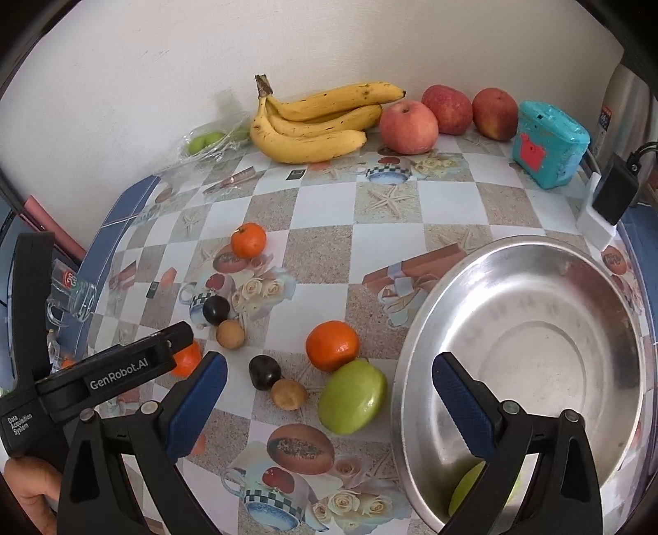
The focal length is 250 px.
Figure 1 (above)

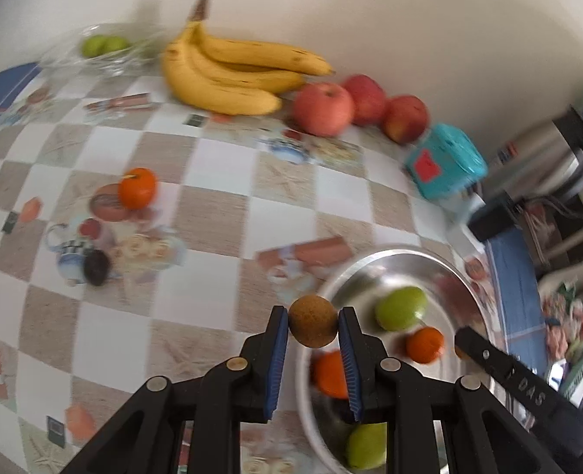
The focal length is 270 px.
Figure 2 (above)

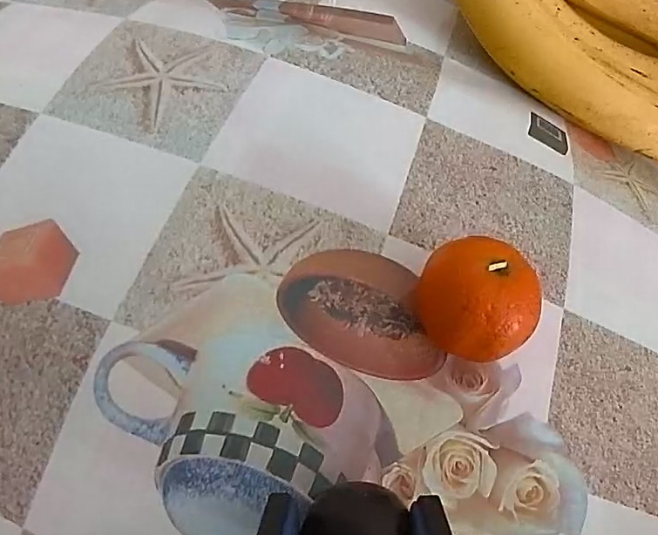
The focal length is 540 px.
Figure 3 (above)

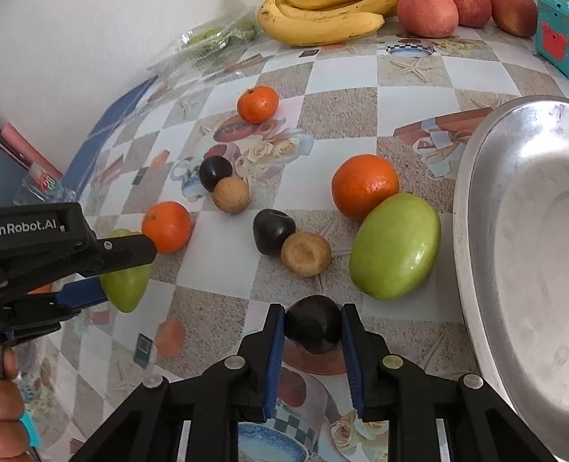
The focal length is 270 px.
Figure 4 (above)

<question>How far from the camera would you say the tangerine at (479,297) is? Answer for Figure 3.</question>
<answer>~13 centimeters</answer>
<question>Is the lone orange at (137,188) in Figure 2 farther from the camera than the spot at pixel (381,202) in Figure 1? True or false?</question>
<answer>False</answer>
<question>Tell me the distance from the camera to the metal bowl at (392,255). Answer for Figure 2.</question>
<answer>~23 centimeters</answer>
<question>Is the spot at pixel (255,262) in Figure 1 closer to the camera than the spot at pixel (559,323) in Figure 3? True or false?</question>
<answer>False</answer>
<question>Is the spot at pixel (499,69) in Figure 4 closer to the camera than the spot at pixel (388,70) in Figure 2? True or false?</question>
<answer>True</answer>
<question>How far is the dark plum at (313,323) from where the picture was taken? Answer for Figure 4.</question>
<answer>~11 centimeters</answer>
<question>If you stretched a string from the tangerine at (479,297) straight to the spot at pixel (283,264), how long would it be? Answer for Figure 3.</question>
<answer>~6 centimeters</answer>
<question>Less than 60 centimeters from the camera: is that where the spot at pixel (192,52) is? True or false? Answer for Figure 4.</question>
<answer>True</answer>
